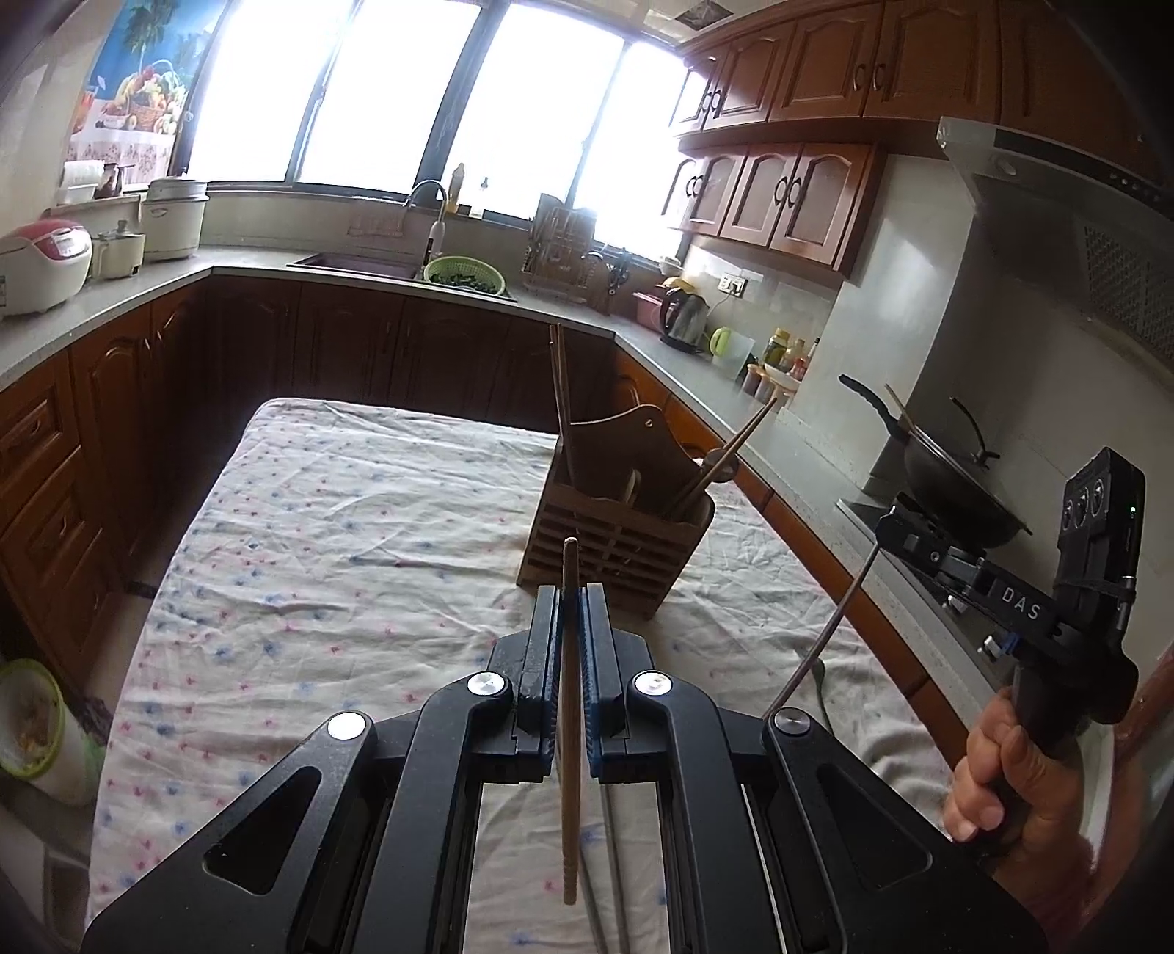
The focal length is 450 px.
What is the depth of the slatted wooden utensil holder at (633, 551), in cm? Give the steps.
Real size ≈ 14.5 cm
Edge pixels: (545, 483), (706, 529)
Size in pixels = √((706 − 545)² + (529 − 483)²) = 167 px
Depth = focal length × real size ÷ size in pixels = 450 × 14.5 ÷ 167 = 39.1 cm
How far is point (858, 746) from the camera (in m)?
0.33
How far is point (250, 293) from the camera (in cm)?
109.2
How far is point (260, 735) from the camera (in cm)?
20.8
